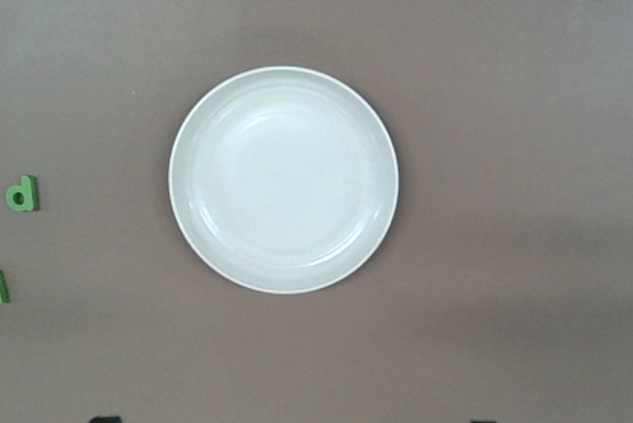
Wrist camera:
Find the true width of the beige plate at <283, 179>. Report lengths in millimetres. 201 millimetres.
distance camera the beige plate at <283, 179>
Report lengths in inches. 20.8 inches.
